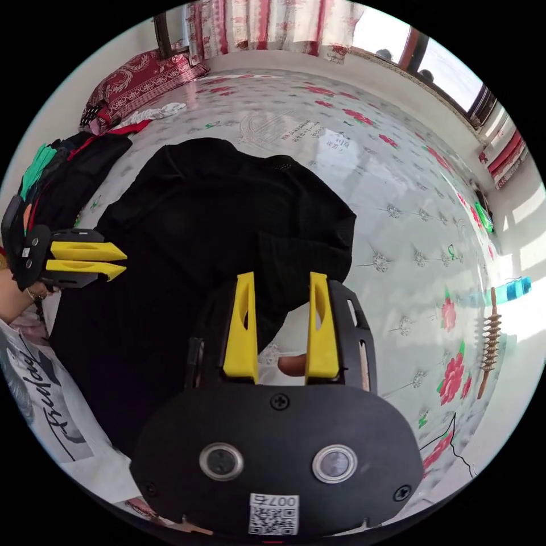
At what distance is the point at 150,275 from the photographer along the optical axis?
25.6cm

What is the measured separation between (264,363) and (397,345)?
0.873 feet

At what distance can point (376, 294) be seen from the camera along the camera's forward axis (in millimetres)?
269

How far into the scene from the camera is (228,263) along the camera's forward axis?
27.2cm

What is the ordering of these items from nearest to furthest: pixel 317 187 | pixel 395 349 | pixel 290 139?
pixel 395 349
pixel 317 187
pixel 290 139

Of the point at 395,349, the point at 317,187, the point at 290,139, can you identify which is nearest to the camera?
the point at 395,349

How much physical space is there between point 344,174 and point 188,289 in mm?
455

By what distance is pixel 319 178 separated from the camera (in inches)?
12.21

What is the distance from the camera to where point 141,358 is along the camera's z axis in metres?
0.22

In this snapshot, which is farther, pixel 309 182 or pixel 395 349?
pixel 309 182

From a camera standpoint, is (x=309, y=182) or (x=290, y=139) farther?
(x=290, y=139)

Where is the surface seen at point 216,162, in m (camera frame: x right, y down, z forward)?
(-0.141, -0.286, 0.324)

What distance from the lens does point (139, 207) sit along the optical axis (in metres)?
0.28

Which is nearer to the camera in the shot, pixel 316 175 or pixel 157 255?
pixel 157 255

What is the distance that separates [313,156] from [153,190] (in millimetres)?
426

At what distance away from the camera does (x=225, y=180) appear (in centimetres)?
30.8

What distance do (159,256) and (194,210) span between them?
11.8 cm

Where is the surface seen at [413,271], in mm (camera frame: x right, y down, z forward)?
(325, -14, 286)

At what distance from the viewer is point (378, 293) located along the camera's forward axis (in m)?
0.27

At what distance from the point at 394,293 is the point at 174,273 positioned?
17.13 inches

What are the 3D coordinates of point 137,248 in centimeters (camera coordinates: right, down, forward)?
(-29.4, -6.3, 26.7)

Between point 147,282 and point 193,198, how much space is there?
0.653ft

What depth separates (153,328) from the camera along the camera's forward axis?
236 mm
